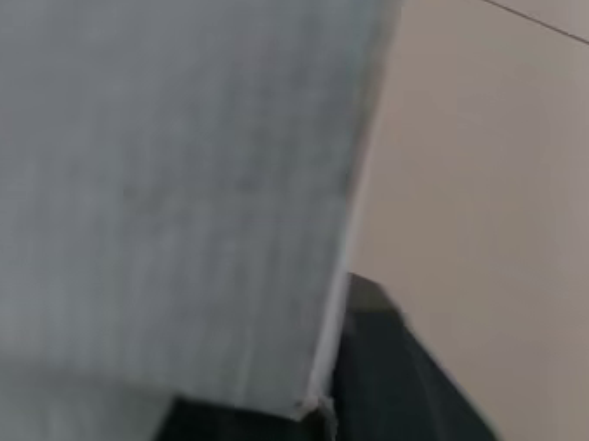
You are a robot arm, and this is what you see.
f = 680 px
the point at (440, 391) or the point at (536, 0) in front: point at (440, 391)
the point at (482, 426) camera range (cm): 6.3
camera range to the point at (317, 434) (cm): 6.2
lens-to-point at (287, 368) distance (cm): 6.3
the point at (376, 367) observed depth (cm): 6.3
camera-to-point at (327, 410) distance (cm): 6.4
